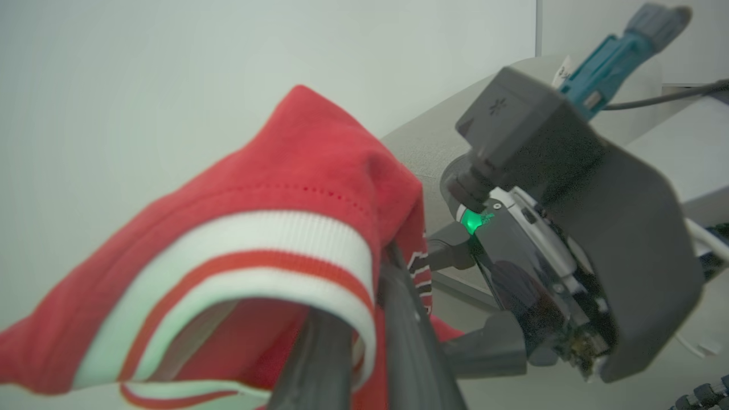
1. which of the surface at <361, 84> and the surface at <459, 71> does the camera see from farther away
The surface at <459, 71>.
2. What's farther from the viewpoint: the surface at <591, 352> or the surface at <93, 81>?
The surface at <93, 81>.
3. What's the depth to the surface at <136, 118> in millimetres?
432 mm.
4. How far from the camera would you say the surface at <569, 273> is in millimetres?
110 mm.
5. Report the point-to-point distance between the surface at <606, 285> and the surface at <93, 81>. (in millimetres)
615 mm.
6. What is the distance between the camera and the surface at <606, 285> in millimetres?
92 mm.
